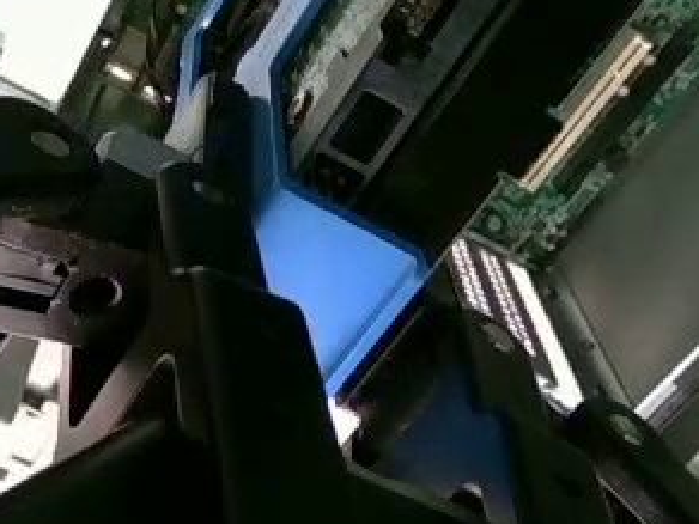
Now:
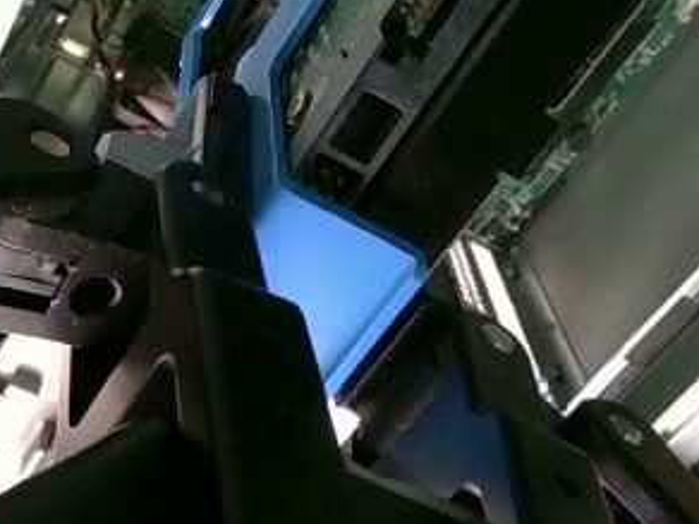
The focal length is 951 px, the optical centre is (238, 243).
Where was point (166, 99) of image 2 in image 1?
hidden
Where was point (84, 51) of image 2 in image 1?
[132, 75]
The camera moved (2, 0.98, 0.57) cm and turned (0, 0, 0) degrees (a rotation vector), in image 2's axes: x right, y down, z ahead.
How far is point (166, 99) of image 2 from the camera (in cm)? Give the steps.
In image 1: hidden, so can't triangulate
Depth by eye ~ 32.8 cm
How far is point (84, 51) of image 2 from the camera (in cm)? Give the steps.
In image 1: (132, 75)
Lens distortion: small
With the camera's turn undone = (132, 75) rotated by (0, 0, 0) degrees = (132, 75)
Disparity in x = 132 - 84 = 48 px
Pixels from centre = 132 - 238 = -106 px
Depth = (focal length * move right - pixels from centre * move ahead) / disparity = (951 * 2 - (-106) * 0.57) / 48 = (1902 - (-60.42)) / 48 = 1962.42 / 48 = 40.9 cm
